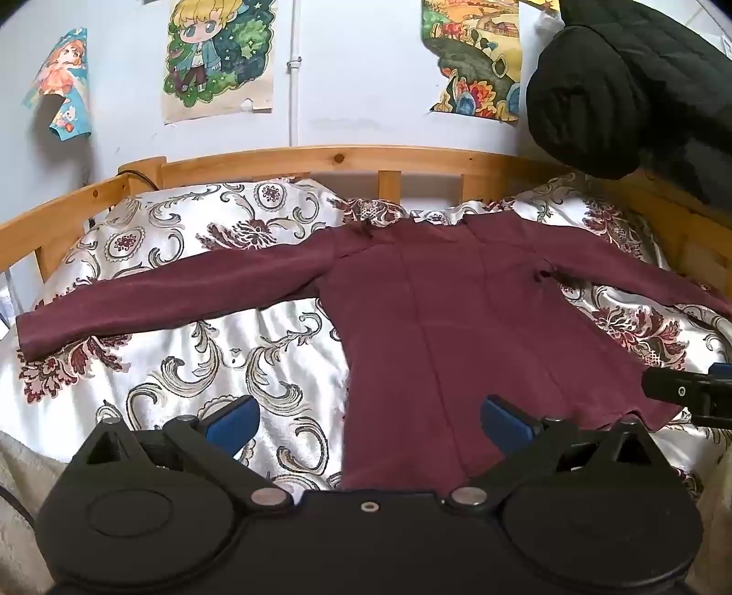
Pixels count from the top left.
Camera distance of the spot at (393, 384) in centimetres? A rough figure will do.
33
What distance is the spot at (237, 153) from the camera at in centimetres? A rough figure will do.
60
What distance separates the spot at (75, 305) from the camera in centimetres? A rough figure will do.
26
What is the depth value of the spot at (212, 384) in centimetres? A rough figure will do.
30
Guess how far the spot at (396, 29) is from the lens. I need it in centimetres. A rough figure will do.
56
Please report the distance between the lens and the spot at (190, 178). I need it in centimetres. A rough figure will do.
60
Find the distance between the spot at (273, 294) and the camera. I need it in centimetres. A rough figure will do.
42
